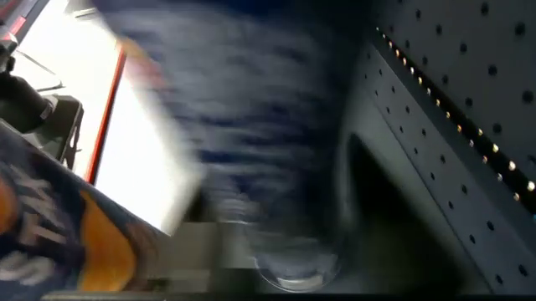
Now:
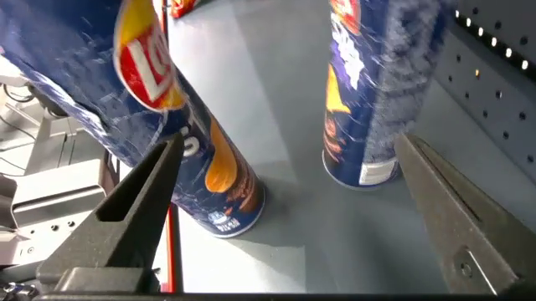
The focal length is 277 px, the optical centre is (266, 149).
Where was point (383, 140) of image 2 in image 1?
[288, 269]
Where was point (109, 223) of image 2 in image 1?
on the gripper
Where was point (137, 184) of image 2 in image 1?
on the gripper
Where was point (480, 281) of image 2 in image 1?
on the gripper
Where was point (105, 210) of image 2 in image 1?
on the gripper
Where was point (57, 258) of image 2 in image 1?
on the gripper
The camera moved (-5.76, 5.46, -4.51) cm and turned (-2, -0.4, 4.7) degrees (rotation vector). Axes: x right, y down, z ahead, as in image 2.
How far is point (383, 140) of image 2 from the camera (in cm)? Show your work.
Same point in image 1: (288, 269)
Lens distortion: small
Corrected for the turn = (288, 269) rotated by (2, 0.4, -4.7) degrees = (299, 256)
Disparity in y = 256 - 140 = 116 px
Pixels from centre = 256 - 149 = 107 px
Depth = (focal length × move down - pixels from centre × move ahead) / disparity = (277 × 5.46 - 107 × (-4.51)) / 116 = (1512.42 - (-482.57)) / 116 = 1994.99 / 116 = 17.2 cm
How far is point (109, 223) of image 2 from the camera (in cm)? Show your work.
Same point in image 1: it moves with the camera, so can't triangulate
Depth by eye ≈ 7.8 cm
